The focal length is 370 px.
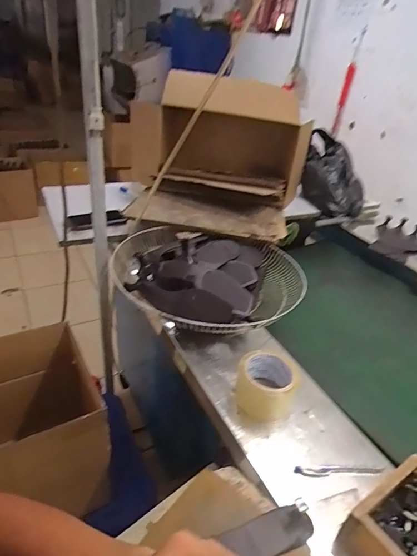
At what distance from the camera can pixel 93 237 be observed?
1043 mm

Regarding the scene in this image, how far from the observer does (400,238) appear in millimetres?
1234

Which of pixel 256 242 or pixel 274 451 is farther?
pixel 256 242

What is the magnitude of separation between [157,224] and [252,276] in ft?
1.078

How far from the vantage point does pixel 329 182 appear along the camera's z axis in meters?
1.286

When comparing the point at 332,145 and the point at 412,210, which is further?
the point at 412,210

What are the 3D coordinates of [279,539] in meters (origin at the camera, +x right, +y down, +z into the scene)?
(0.083, 0.305, 0.435)

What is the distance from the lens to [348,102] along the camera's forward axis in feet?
7.219

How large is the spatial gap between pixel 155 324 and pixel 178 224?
30.0cm

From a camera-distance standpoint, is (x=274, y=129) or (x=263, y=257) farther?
(x=274, y=129)

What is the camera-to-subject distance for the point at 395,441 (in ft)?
2.018

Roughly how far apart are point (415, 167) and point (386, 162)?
14.8cm

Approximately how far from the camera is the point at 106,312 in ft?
3.643

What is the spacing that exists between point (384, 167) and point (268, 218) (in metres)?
1.281

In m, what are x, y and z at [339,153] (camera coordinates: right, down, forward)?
(0.510, -0.482, 1.444)

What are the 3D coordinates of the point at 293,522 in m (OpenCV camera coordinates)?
(0.102, 0.294, 0.447)

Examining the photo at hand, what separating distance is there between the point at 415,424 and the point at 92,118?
0.851m

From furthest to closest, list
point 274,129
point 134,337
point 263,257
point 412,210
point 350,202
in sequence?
point 412,210 → point 134,337 → point 350,202 → point 274,129 → point 263,257

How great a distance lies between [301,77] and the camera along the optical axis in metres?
2.422

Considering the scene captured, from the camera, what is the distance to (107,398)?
4.143 feet

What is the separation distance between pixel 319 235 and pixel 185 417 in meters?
0.852

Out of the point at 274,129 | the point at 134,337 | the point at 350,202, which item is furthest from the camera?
the point at 134,337

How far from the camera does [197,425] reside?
1441mm
